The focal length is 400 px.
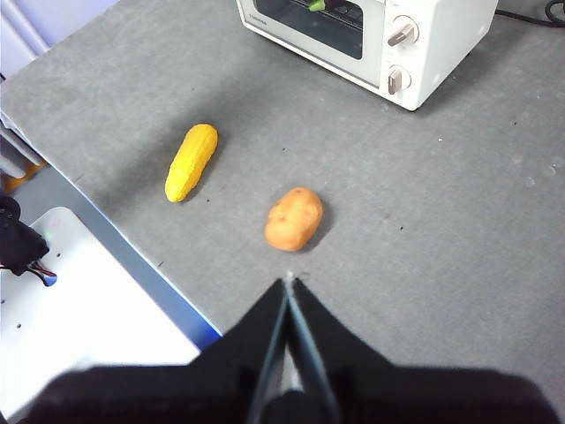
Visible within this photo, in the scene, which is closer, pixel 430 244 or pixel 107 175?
pixel 430 244

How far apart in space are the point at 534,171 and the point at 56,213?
683 mm

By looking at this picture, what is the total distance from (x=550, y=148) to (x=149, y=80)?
0.647m

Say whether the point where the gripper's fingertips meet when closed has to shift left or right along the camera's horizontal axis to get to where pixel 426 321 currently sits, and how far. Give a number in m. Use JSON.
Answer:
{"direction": "right", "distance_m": 0.159}

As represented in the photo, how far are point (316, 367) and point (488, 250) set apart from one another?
0.474 m

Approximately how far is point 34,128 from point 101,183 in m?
0.194

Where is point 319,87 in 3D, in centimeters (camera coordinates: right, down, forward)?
(4.9, -20.3, 65.6)

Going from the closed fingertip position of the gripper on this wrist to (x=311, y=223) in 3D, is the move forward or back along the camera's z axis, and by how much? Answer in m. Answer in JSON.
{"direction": "forward", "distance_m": 0.363}

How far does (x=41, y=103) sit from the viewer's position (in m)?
0.719

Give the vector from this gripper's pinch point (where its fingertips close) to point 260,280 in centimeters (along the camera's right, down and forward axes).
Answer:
(-3.7, 6.4, 37.8)

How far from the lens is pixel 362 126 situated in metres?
0.607

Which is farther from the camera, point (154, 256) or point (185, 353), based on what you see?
point (154, 256)

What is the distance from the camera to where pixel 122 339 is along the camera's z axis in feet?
1.627

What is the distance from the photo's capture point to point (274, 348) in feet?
0.316

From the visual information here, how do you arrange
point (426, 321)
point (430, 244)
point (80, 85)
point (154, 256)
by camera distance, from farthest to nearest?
point (80, 85), point (154, 256), point (430, 244), point (426, 321)

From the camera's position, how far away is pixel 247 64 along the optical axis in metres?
0.704

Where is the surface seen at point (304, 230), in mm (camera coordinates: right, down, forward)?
(18, 25, 492)

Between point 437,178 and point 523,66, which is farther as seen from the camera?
point 523,66

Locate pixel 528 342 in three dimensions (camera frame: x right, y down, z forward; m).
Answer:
(0.261, 0.144, 0.437)

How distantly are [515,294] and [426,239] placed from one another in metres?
0.114

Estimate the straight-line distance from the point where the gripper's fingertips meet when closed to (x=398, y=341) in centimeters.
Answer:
36.7

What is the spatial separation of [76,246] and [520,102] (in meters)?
0.678

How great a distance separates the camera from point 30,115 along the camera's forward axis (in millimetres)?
709

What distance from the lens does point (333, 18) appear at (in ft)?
1.809

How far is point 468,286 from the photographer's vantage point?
474 mm

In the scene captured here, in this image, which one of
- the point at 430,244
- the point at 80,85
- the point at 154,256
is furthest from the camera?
the point at 80,85

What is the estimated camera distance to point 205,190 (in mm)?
588
